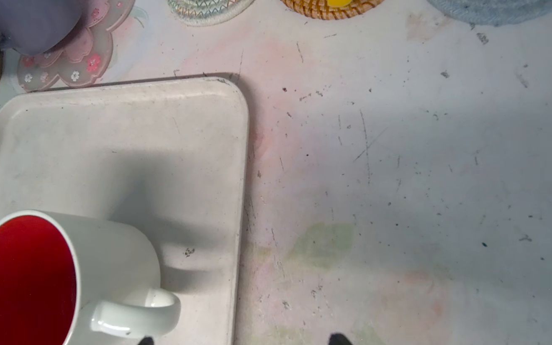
Tell me how far into the scene the flower coaster at <86, 52> sits, measured from the camera. Give it in inches.
about 10.7 inches
Could you estimate how far pixel <527, 265> is from the camera? Give it in inches.
about 7.1 inches
Work out how far the flower coaster at <86, 52> is from pixel <527, 265>. Give it in inches.
about 15.1 inches
